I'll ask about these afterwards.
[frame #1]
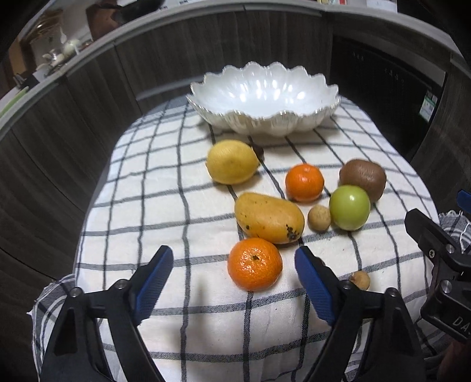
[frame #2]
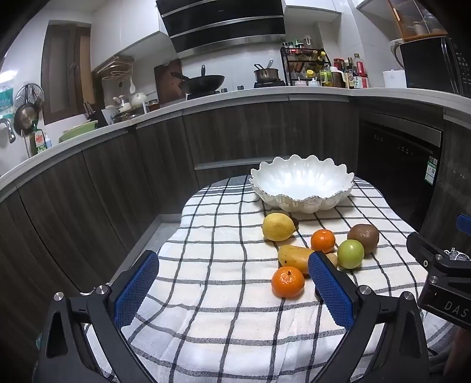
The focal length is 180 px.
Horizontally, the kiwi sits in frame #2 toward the right.
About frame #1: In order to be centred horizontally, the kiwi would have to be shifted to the left.
